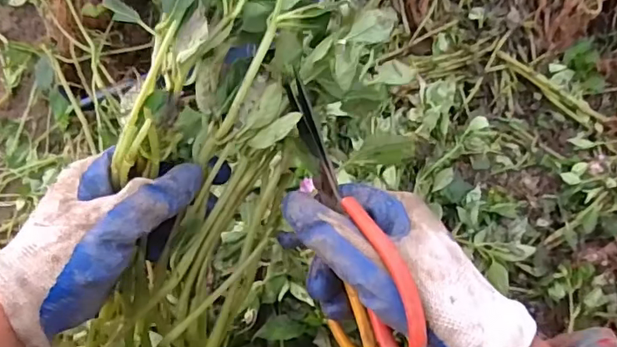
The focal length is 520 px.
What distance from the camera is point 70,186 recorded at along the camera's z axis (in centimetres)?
27.5

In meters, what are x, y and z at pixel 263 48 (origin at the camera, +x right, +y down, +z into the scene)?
(-0.026, -0.071, 0.299)

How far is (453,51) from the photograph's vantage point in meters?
0.795

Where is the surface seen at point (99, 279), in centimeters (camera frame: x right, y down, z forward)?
(-10.8, 5.5, 26.3)

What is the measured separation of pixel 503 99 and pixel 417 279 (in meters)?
0.613

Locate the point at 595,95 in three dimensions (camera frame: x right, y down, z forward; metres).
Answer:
(0.444, -0.120, 0.827)

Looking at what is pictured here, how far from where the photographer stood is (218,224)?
312mm

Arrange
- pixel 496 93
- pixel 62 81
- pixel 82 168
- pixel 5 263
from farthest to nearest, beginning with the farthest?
pixel 496 93, pixel 62 81, pixel 82 168, pixel 5 263

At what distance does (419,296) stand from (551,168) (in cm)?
58.1

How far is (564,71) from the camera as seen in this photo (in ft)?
2.661

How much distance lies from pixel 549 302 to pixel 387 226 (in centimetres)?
48.2

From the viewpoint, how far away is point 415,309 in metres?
0.248

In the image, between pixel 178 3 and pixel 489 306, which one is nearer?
pixel 489 306

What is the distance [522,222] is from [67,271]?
603 millimetres

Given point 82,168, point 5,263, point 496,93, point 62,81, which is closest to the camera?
point 5,263

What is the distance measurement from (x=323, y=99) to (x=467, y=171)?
43.8 cm

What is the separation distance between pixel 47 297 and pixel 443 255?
200 mm

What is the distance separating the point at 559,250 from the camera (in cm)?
70.0

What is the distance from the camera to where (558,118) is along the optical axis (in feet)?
2.650

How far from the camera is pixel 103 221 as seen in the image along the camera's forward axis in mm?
261

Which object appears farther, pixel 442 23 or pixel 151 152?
pixel 442 23

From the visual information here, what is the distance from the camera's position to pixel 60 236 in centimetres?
25.5
